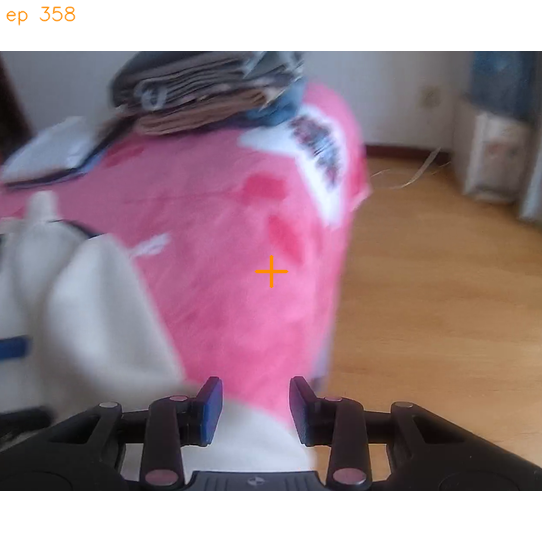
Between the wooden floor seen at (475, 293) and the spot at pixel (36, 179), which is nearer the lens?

The spot at pixel (36, 179).

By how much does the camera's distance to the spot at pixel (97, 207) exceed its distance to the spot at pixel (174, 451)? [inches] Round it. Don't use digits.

Twelve inches.

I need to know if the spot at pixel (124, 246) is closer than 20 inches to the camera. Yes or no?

Yes.

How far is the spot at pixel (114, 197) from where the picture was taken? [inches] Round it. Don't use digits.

Fourteen inches.

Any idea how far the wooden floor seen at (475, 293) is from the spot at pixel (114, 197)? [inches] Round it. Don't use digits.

Thirty-four inches.

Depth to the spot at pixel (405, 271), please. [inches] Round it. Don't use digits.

Thirty-three inches.

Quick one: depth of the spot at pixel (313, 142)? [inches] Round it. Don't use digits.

Sixteen inches.

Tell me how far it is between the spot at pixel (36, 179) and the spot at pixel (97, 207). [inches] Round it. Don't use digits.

Eleven inches.

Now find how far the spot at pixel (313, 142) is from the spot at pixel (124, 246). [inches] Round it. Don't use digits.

Eleven inches.

